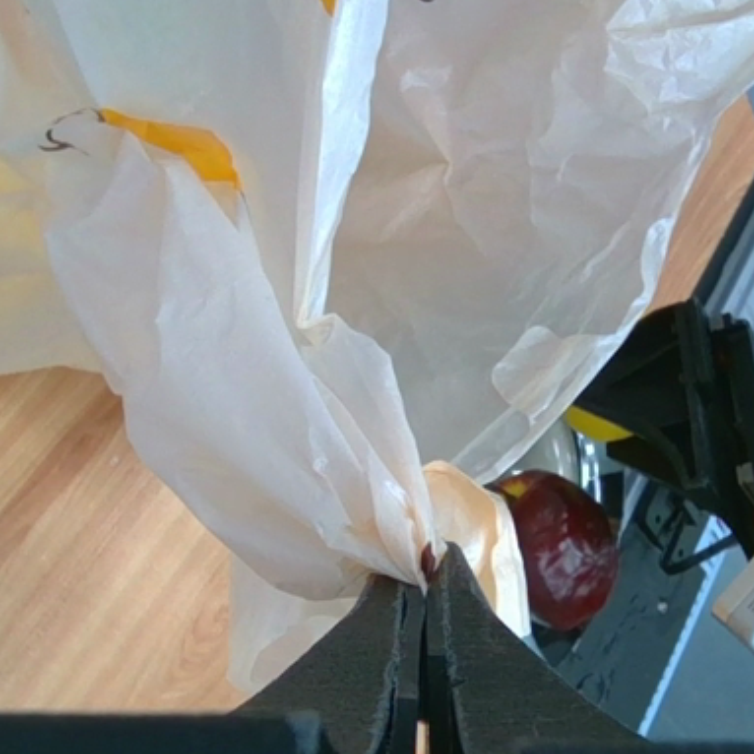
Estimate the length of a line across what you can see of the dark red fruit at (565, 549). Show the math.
Real span ≈ 8.0 cm
Edges: (542, 471), (587, 620)
Span in pixels = sqrt((587 - 542)^2 + (620 - 471)^2) = 156 px
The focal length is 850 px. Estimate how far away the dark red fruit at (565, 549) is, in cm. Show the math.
Distance = focal length * real span / span in pixels = 850 * 8.0 / 156 = 43.6 cm
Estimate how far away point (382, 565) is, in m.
0.129
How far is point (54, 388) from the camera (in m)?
0.328
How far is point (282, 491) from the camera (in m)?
0.135
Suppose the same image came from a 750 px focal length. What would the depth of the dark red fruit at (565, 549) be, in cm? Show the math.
Distance = focal length * real span / span in pixels = 750 * 8.0 / 156 = 38.5 cm
